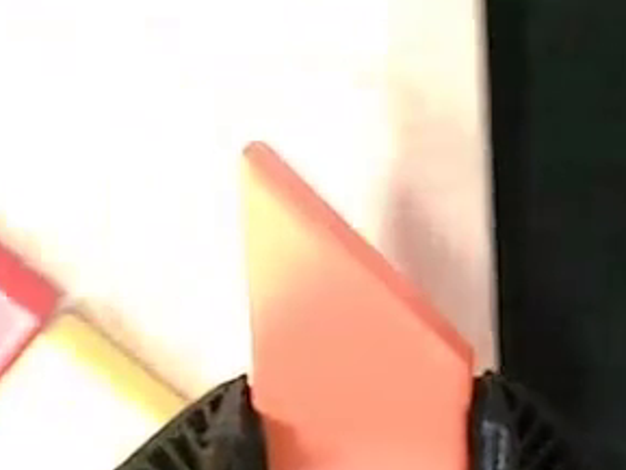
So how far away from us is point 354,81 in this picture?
About 13.3 centimetres from the camera.

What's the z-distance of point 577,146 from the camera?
Somewhere near 13.3 centimetres.

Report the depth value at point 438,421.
Looks like 12.0 centimetres.

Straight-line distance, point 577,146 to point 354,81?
About 3.2 centimetres.

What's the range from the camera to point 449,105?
Close to 13.1 centimetres.

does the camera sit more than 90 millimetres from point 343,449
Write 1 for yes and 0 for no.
1

